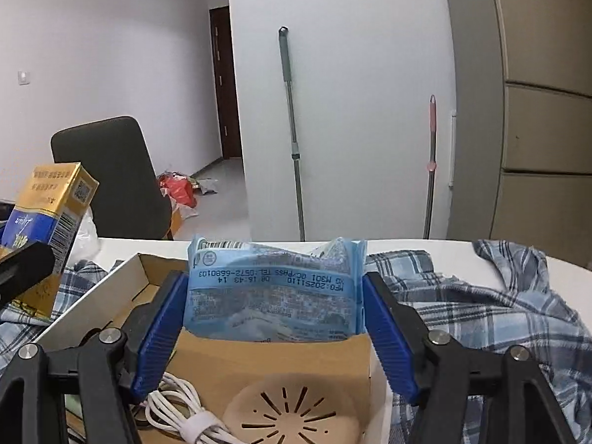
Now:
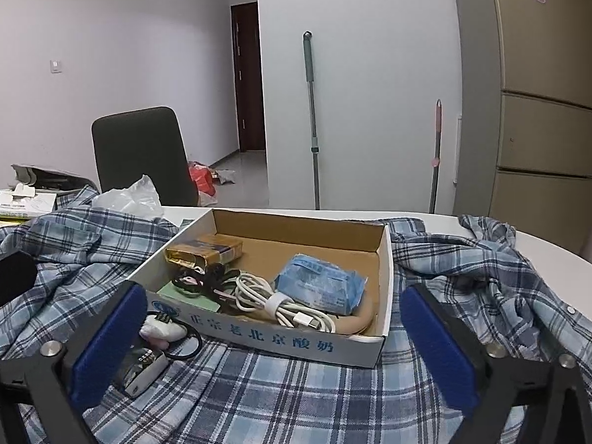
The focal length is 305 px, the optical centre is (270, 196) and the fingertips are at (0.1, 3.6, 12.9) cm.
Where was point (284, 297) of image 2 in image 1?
[213, 420]
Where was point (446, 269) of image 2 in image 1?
[473, 348]
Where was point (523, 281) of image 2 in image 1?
[582, 362]
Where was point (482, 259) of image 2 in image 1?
[528, 333]
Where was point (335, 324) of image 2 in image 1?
out of view
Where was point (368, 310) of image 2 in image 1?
[349, 436]
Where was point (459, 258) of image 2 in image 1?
[492, 330]
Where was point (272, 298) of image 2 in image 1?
[194, 419]
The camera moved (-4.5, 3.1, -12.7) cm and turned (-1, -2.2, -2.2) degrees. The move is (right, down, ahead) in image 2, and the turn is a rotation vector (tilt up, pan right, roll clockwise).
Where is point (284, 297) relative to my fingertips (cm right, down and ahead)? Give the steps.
Match in image 1: (213, 420)
Lens distortion: too large to triangulate
Depth by eye ≈ 25.7 cm
Right of the camera ≈ 1.2 cm
Down from the camera ≈ 8.8 cm
From the fingertips = (right, down, depth) − fingertips = (1.2, 8.8, 25.7) − (0.1, 3.6, 12.9) = (1.1, 5.2, 12.8) cm
If I closed now, would that point be between the fingertips? no
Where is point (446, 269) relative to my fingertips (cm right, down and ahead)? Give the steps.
Match in image 1: (473, 348)
Lens distortion: too large to triangulate
Depth by eye ≈ 28.3 cm
Right of the camera ≈ 19.1 cm
Down from the camera ≈ 7.9 cm
From the fingertips = (right, down, depth) − fingertips = (19.1, 7.9, 28.3) − (0.1, 3.6, 12.9) = (19.0, 4.3, 15.4) cm
If I closed now, would that point be between the fingertips? no
